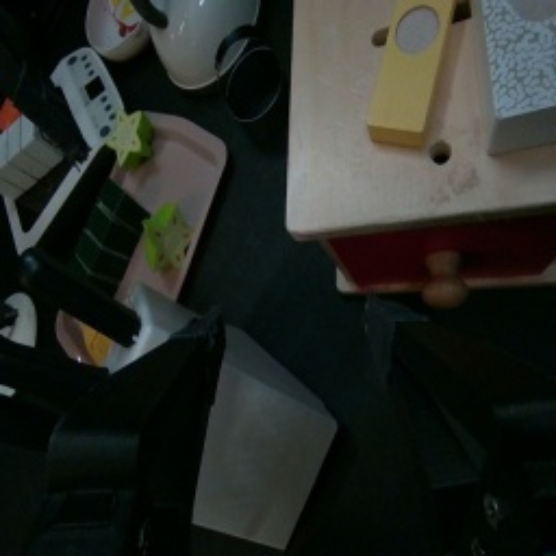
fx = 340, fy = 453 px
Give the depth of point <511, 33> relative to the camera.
I'd estimate 12.5 cm.
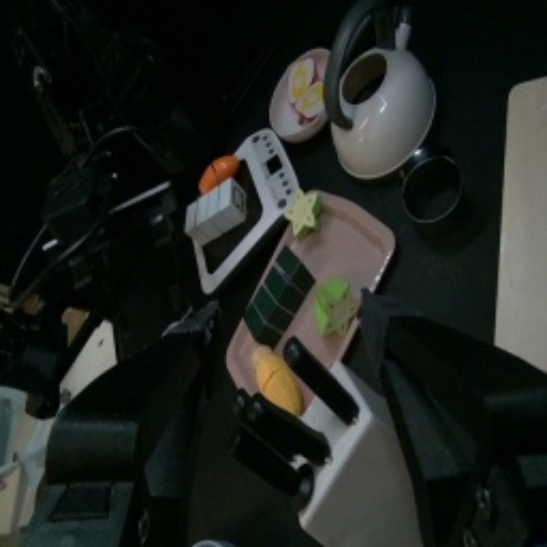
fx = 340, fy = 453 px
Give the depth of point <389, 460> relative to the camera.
I'd estimate 20.1 cm.
